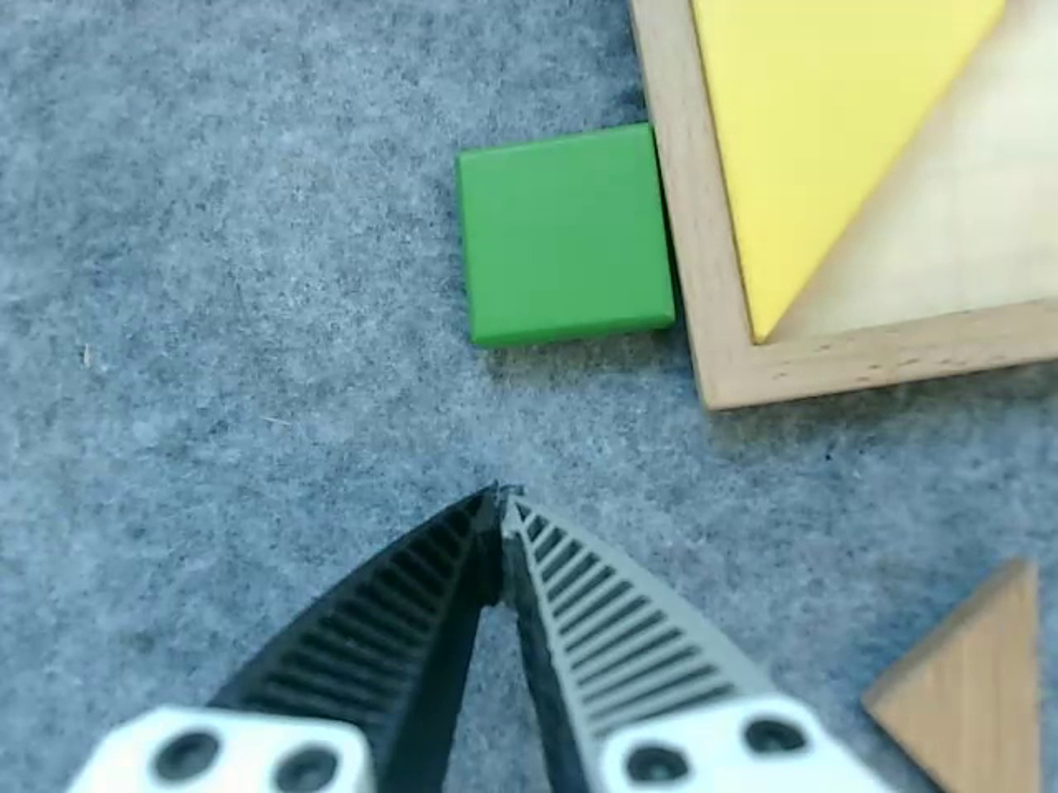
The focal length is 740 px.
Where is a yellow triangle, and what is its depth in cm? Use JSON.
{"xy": [824, 86], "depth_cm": 12.1}
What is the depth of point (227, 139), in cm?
14.3
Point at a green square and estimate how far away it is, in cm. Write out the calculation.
Position in the image: (564, 223)
Edge pixels: (466, 248), (663, 224)
Apparent size = √((663 − 466)² + (248 − 224)²) = 198 px
Physical size ≈ 3.3 cm
Depth = focal length × physical size ÷ apparent size = 740 × 3.3 ÷ 198 = 12.3 cm
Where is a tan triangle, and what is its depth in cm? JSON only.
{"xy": [956, 702], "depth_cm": 11.3}
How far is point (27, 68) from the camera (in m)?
0.150
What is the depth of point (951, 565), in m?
0.121
